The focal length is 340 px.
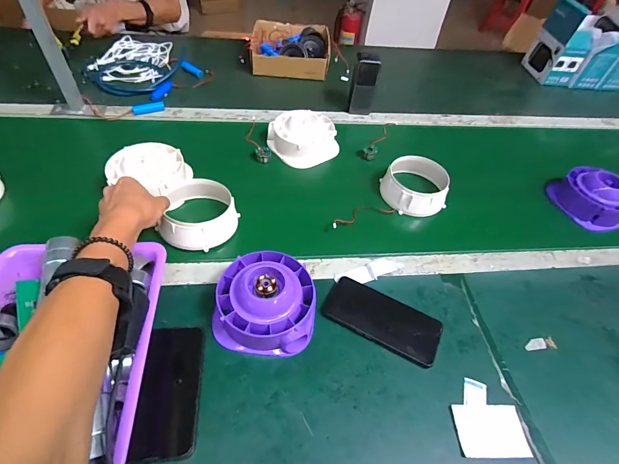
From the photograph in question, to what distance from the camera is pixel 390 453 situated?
386mm

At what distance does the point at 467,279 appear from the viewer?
563 mm

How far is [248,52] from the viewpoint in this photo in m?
0.896

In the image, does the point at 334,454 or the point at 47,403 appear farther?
the point at 334,454

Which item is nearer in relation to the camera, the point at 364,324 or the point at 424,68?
the point at 364,324

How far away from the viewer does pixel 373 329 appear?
487mm

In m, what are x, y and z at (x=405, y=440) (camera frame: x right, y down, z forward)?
(0.110, 0.240, 0.396)

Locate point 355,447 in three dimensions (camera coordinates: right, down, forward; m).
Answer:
(0.051, 0.242, 0.386)

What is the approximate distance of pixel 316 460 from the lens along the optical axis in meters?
0.375

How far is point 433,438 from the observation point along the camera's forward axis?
39.6 centimetres

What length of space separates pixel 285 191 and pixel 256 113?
20.7 centimetres

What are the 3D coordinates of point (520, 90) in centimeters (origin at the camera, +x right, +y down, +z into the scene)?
(67.5, -45.4, 110.2)

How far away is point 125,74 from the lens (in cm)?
86.1

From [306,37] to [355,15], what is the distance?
5.982ft

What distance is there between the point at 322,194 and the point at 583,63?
3.019 ft

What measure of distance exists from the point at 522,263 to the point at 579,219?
215 millimetres

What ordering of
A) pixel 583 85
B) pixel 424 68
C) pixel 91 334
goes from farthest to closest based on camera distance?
pixel 424 68, pixel 583 85, pixel 91 334

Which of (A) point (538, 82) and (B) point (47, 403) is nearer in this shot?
(B) point (47, 403)

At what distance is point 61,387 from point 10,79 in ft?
2.949

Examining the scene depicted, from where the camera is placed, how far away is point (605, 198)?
658mm

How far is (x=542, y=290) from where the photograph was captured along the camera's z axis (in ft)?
1.826

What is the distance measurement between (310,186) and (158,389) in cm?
50.0

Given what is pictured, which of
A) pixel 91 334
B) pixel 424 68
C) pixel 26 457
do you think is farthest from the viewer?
pixel 424 68
